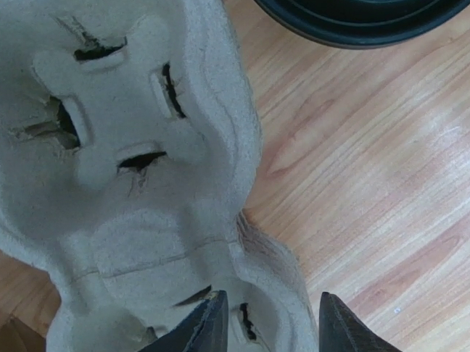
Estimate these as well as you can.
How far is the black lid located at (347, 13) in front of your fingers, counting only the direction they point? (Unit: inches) 5.0in.
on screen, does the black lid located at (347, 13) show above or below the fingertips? Above.
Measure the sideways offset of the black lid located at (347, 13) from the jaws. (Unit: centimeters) Right 3.1cm.
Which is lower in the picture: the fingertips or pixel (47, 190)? The fingertips.
